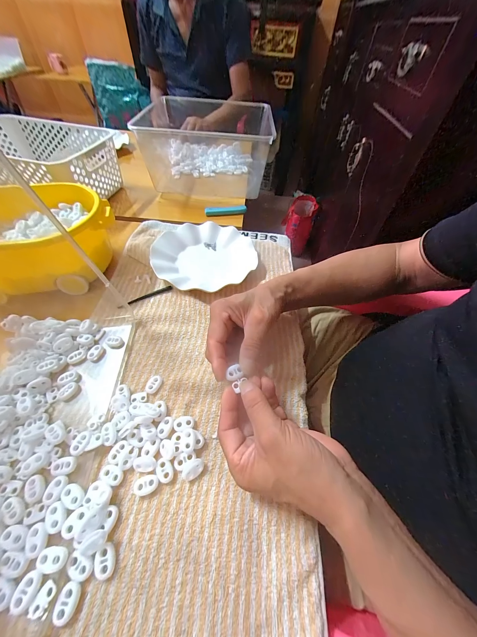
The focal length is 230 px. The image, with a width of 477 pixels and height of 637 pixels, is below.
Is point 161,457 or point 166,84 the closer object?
point 161,457

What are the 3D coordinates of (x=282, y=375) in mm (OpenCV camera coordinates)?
(58, 74, 300)

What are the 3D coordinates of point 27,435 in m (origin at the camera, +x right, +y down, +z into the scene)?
(-0.213, 0.118, 0.232)

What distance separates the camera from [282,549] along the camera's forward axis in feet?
0.668

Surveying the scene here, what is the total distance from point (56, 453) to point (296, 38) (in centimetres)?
188.3

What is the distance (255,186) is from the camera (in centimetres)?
59.5

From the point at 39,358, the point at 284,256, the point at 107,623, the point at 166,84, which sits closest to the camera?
the point at 107,623

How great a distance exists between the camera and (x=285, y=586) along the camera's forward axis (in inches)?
7.47

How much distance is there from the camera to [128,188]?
595 millimetres

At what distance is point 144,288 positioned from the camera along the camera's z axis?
0.383 meters

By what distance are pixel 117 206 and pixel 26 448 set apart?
543mm

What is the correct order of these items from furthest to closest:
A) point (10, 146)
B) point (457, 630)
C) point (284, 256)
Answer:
point (10, 146) → point (284, 256) → point (457, 630)

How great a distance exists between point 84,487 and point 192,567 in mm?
121

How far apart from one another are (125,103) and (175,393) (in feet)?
4.545

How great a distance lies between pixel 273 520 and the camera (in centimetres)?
21.4

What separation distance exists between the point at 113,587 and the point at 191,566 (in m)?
0.062

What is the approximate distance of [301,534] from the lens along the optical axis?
0.689ft

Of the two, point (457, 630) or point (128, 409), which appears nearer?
point (457, 630)

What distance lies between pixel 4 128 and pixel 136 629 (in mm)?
916

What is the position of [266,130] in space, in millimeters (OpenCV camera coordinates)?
(84, -568, 696)

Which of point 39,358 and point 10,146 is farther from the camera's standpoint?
point 10,146

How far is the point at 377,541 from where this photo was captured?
157 millimetres

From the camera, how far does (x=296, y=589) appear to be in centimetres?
18.9
